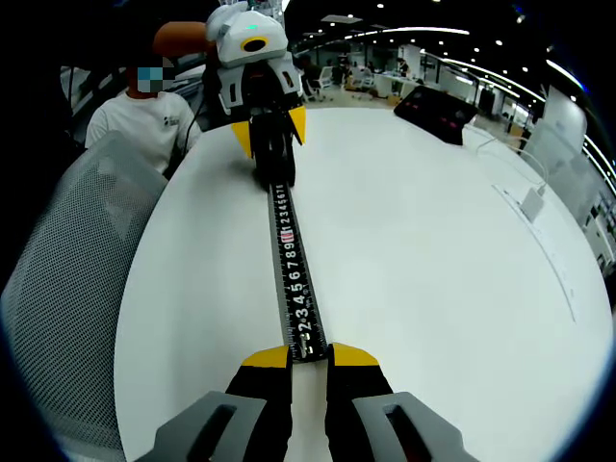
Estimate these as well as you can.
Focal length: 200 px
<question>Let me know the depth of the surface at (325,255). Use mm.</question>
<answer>171 millimetres</answer>
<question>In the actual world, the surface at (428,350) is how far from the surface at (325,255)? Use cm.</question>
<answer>11.4 centimetres</answer>
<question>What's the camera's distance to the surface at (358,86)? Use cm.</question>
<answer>343.0 centimetres</answer>
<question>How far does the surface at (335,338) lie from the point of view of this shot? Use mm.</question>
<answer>128 millimetres</answer>
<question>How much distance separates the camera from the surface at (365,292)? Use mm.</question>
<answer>148 millimetres</answer>
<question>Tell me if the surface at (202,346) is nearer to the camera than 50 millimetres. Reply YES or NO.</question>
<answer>NO</answer>
